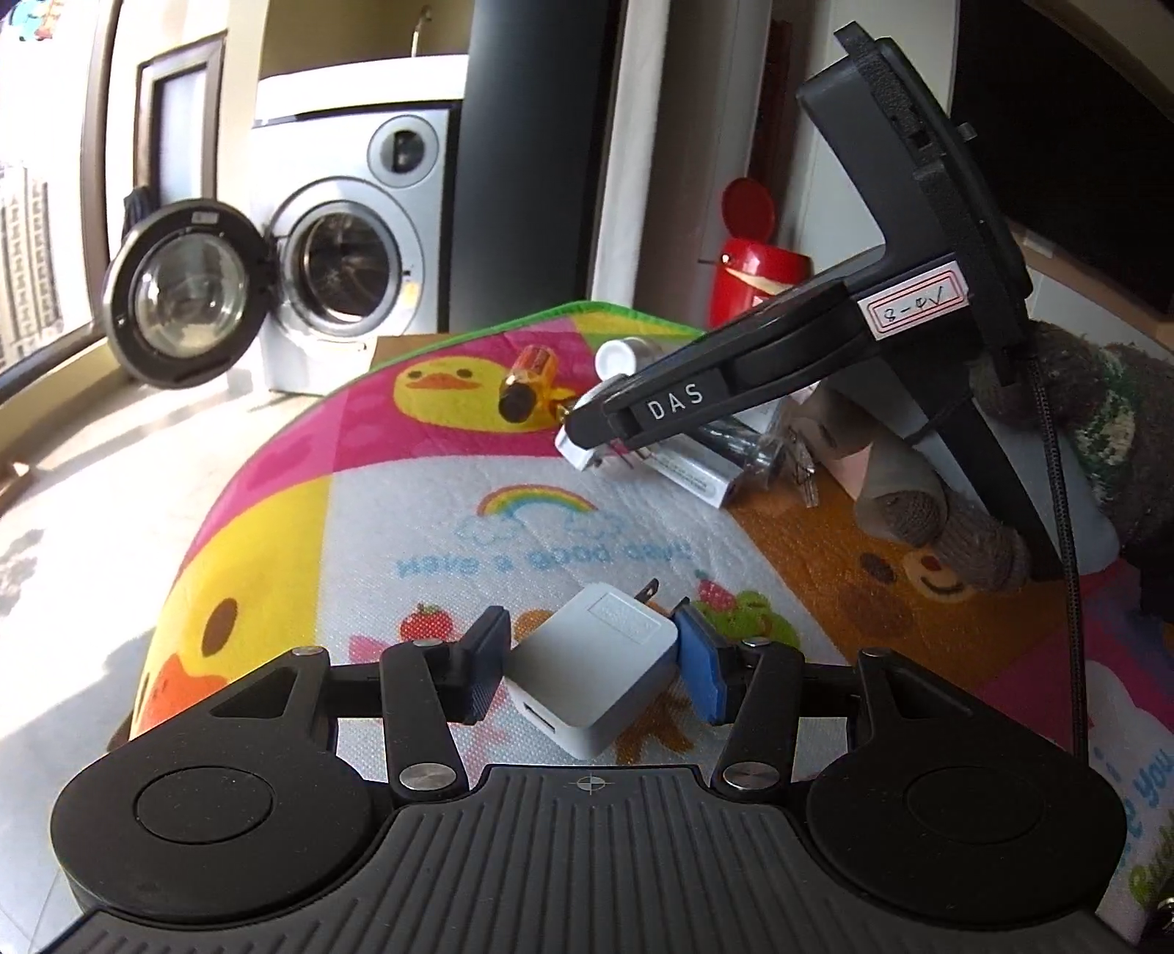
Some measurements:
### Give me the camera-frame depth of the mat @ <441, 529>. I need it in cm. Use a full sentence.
The camera is separated from the mat @ <441, 529> by 23.0cm.

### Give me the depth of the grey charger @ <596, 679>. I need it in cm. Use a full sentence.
The camera is separated from the grey charger @ <596, 679> by 13.4cm.

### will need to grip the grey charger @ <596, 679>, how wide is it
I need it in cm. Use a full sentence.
The estimated width of the grey charger @ <596, 679> is 4.5cm.

